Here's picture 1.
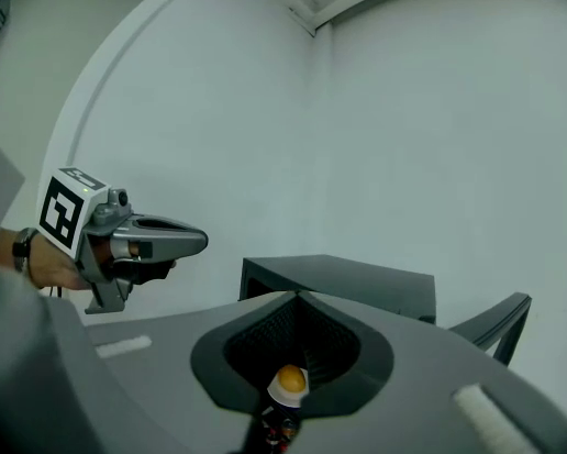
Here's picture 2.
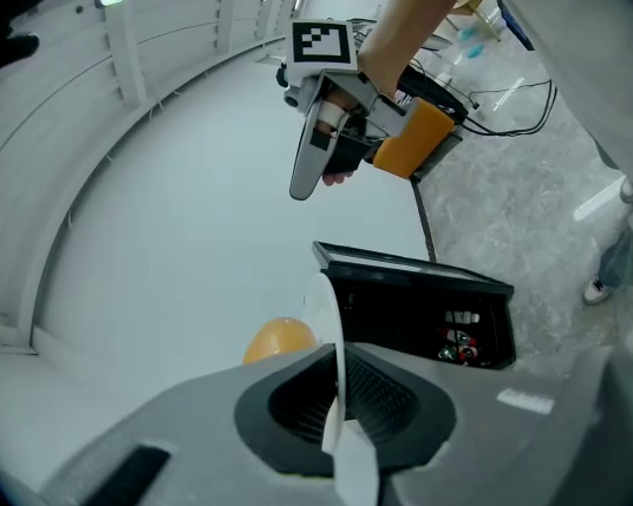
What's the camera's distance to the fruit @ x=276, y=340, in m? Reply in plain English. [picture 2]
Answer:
The distance between the lens and the fruit @ x=276, y=340 is 0.122 m.
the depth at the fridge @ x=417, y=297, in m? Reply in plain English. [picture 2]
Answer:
The z-distance from the camera to the fridge @ x=417, y=297 is 0.558 m.
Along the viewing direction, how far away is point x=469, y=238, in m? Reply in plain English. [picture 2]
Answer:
The camera sees point x=469, y=238 at a depth of 0.932 m.
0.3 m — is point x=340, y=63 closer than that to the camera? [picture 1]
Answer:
No.
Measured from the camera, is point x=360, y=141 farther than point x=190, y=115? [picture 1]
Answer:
Yes.
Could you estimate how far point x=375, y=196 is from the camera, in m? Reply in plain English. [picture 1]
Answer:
From the lens, point x=375, y=196 is about 0.566 m away.
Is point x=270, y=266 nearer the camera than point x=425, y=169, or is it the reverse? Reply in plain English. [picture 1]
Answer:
Point x=270, y=266 and point x=425, y=169 differ in depth, and the closer of them is point x=270, y=266.
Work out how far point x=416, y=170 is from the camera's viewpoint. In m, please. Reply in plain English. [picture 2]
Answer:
The depth of point x=416, y=170 is 1.421 m.
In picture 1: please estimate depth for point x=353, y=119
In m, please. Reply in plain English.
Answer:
From the lens, point x=353, y=119 is about 0.638 m away.
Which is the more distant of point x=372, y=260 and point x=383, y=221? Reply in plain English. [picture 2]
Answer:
Depth comparison of point x=372, y=260 and point x=383, y=221: the farther is point x=383, y=221.
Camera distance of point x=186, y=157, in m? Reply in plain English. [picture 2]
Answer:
From the look of it, point x=186, y=157 is 0.989 m from the camera.
